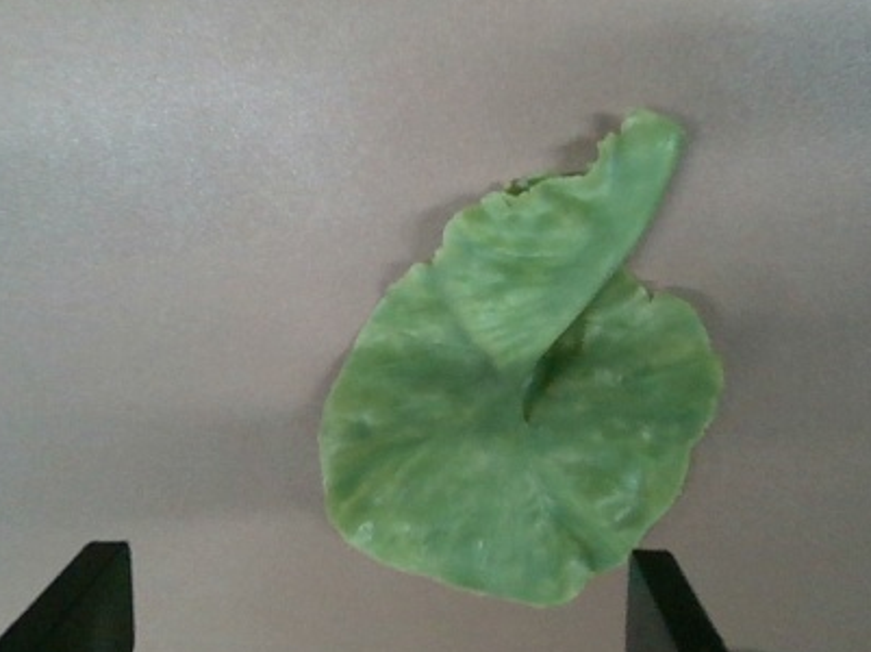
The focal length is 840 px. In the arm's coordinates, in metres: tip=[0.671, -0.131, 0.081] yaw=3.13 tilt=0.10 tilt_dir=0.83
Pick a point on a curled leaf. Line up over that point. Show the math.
Curled leaf: at (526, 396)
Spot straight below the gripper: (416, 447)
Gap right in the picture ≈ 0.031 m
Gap up in the picture ≈ 0.014 m
Picture right, in the arm's axes = (cos(yaw), sin(yaw)) = (cos(3.13), sin(3.13)) = (-1.000, 0.012)
Picture up, in the arm's axes = (-sin(yaw), cos(yaw)) = (-0.012, -1.000)
Move = gap right × picture right + gap up × picture up = 0.031 × (-1.000, 0.012) + 0.014 × (-0.012, -1.000) = (-0.031, -0.014) m
New position = tip + move = (0.671, -0.131) + (-0.031, -0.014) = (0.640, -0.145) m
Length of the move = √((-0.031)² + (-0.014)²) = 0.034 m
Lined up already (within 0.02 m)? 0.034 ≥ 0.02, so no
